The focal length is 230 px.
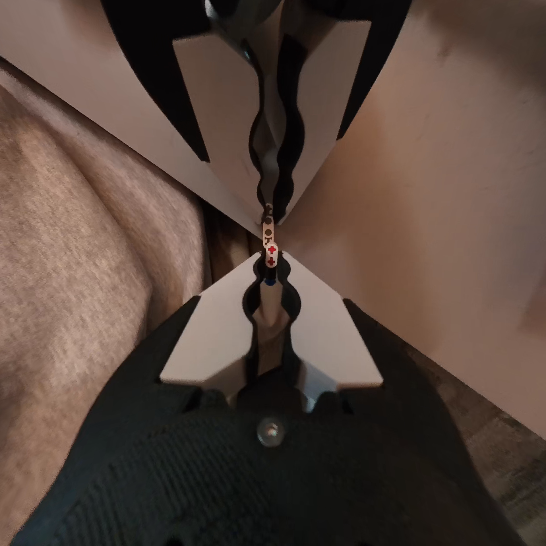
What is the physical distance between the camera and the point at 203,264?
0.195 metres

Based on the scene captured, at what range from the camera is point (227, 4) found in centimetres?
6.2

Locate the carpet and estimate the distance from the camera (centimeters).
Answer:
(483, 424), 111.8 centimeters

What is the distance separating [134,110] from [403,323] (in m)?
0.244

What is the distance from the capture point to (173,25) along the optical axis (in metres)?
0.064

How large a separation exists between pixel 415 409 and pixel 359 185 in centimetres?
13.9

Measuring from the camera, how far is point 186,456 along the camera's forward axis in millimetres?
46

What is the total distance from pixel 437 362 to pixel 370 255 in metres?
0.113

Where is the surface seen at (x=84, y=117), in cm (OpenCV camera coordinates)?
(-13.6, -11.2, 16.4)

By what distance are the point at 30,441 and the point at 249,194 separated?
6.78 inches

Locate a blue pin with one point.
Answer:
[269,282]

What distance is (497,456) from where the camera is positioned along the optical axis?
1176 mm

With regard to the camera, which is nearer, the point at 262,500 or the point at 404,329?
the point at 262,500

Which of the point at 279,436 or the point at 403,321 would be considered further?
the point at 403,321

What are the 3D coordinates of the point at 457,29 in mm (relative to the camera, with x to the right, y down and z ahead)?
(108, -142, 134)

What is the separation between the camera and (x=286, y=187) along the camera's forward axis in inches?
5.07

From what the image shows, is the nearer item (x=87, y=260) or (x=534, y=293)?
(x=87, y=260)

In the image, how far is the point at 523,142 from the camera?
149 mm

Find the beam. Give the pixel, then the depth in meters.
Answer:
(268,232), 0.158 meters

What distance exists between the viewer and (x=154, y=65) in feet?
0.227
